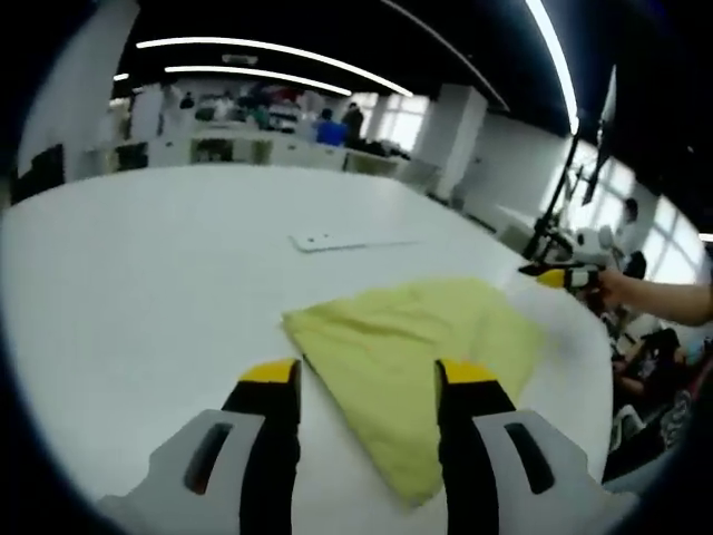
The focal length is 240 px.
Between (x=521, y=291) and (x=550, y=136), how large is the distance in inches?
187.40

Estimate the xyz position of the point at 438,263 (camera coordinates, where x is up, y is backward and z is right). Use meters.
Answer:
(-0.003, -0.448, 0.142)

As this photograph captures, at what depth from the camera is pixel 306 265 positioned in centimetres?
32.1

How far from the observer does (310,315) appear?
231 millimetres

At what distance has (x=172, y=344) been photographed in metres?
0.149

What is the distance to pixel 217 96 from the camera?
352.6cm

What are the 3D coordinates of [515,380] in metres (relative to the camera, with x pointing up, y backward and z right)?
(-0.147, -0.222, 0.185)

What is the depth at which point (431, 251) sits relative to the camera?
489 mm

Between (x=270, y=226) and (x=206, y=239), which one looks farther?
(x=270, y=226)

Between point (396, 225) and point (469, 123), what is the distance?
4192mm

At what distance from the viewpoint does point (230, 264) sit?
270mm

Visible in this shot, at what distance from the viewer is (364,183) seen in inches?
35.45

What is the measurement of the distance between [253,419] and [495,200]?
4.957m

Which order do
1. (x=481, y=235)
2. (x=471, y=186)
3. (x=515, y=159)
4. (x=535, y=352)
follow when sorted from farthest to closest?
(x=471, y=186), (x=515, y=159), (x=481, y=235), (x=535, y=352)

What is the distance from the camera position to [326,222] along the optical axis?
1.532 ft

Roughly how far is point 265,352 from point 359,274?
7.20 inches

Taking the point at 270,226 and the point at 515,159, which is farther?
the point at 515,159
